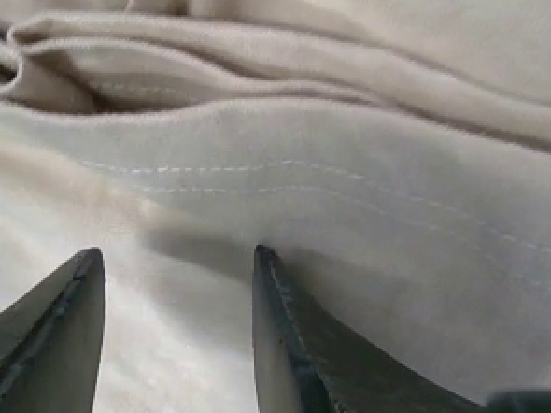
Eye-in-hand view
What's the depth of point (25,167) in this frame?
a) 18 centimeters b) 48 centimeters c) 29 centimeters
a) 18 centimeters
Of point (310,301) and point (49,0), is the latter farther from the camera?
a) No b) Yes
b) Yes
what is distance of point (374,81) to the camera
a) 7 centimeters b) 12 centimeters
b) 12 centimeters
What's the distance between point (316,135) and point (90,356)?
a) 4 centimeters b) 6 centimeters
b) 6 centimeters
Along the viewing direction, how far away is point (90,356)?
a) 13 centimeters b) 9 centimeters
a) 13 centimeters
